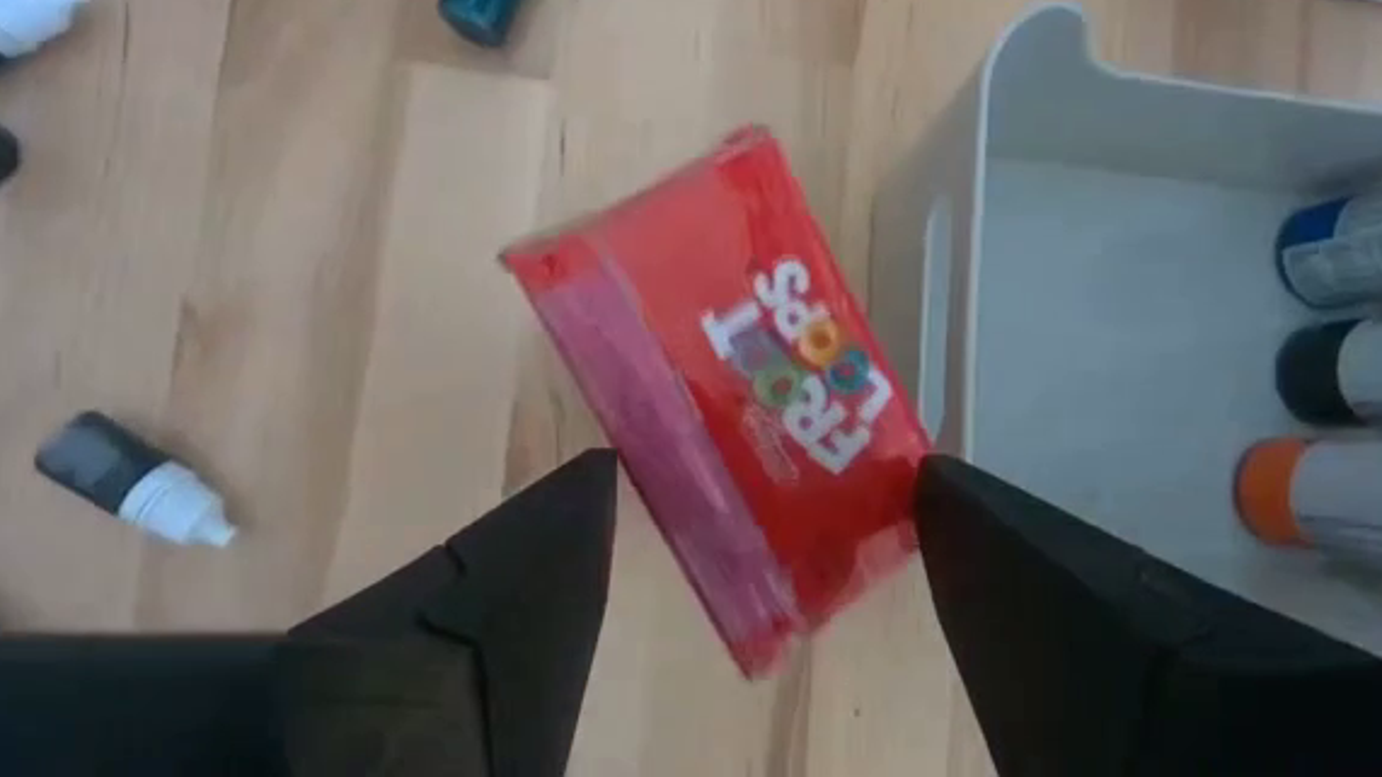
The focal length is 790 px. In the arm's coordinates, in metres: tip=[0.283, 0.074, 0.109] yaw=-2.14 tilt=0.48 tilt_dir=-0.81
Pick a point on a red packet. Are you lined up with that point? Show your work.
Red packet: pixel (695, 303)
Spot straight below the gripper: (783, 478)
Error right in the picture: about -0.013 m
Error up in the picture: about 0.024 m
Picture right, in the arm's axes = (cos(yaw), sin(yaw)) = (cos(-2.14), sin(-2.14)) = (-0.539, -0.842)
Picture up, in the arm's axes = (-sin(yaw), cos(yaw)) = (0.842, -0.539)
Move = error right * picture right + error up * picture up = -0.013 * (-0.539, -0.842) + 0.024 * (0.842, -0.539) = (0.027, -0.002) m
New position = tip + move = (0.283, 0.074) + (0.027, -0.002) = (0.310, 0.072) m
Length of the move = sqrt(0.027^2 + (-0.002)^2) = 0.027 m
Lined up (within 0.02 m)? 0.027 >= 0.02, so no
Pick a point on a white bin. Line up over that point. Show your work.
White bin: pixel (1083, 306)
Spot straight below the gripper: (783, 478)
Error right in the picture: about 0.125 m
Error up in the picture: about 0.046 m
Picture right, in the arm's axes = (cos(yaw), sin(yaw)) = (cos(-2.14), sin(-2.14)) = (-0.539, -0.842)
Picture up, in the arm's axes = (-sin(yaw), cos(yaw)) = (0.842, -0.539)
Move = error right * picture right + error up * picture up = 0.125 * (-0.539, -0.842) + 0.046 * (0.842, -0.539) = (-0.029, -0.130) m
New position = tip + move = (0.283, 0.074) + (-0.029, -0.130) = (0.254, -0.056) m
Length of the move = sqrt((-0.029)^2 + (-0.130)^2) = 0.133 m
Lined up already (within 0.02 m)? 0.133 >= 0.02, so no
